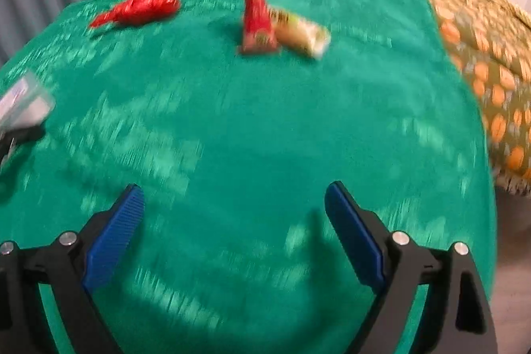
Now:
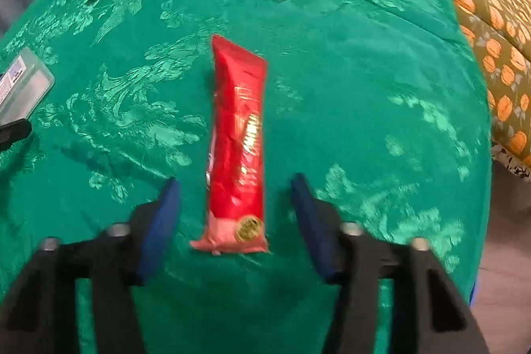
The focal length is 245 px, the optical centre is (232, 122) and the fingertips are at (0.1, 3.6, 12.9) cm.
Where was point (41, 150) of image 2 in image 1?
[34, 169]
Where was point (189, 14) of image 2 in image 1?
[189, 52]
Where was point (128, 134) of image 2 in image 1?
[126, 158]
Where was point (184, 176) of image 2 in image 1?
[179, 200]
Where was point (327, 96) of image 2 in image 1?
[322, 124]
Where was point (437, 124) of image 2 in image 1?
[432, 144]
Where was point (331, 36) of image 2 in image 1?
[325, 69]
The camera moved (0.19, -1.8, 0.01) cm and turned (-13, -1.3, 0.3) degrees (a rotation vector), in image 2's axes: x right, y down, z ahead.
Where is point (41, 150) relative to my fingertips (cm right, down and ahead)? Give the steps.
In image 1: (34, 169)
Lens distortion: too large to triangulate
Depth ≈ 15.7 cm
Right of the camera ≈ -16.0 cm
Down from the camera ≈ 2.3 cm
Offset = (right, down, depth) - fingertips = (-16.0, 2.3, 15.7) - (0.1, 3.6, 12.9) = (-16.1, -1.3, 2.8) cm
Between the fingers? no
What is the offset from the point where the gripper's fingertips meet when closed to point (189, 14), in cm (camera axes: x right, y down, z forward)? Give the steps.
In image 1: (189, 52)
Lens distortion: too large to triangulate
Depth ≈ 20.9 cm
Right of the camera ≈ -4.0 cm
Down from the camera ≈ -10.0 cm
Offset = (right, down, depth) - fingertips = (-4.0, -10.0, 20.9) - (0.1, 3.6, 12.9) = (-4.1, -13.6, 8.0) cm
Between the fingers? no
